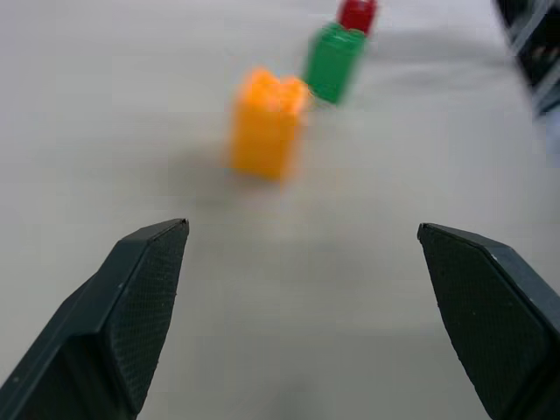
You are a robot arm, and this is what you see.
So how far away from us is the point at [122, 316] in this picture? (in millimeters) 60
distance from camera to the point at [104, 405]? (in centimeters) 6.1
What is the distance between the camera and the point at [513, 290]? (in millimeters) 64
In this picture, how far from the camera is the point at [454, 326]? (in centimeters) 8.0
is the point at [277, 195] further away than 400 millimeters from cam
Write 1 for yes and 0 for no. 0
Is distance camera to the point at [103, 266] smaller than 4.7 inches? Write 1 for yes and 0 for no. 1
